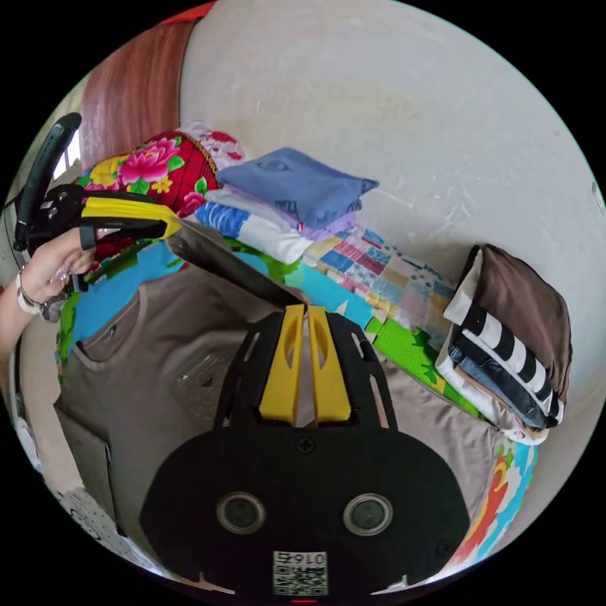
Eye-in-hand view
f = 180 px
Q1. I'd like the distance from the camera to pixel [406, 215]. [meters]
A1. 0.531 m

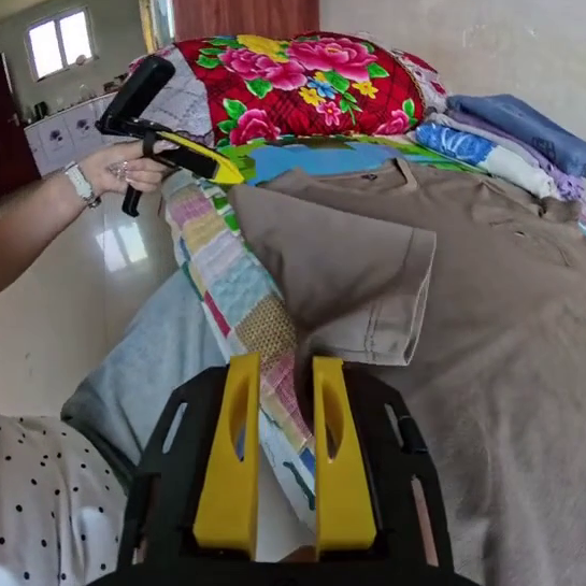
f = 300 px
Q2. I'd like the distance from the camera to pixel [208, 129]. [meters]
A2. 0.678 m

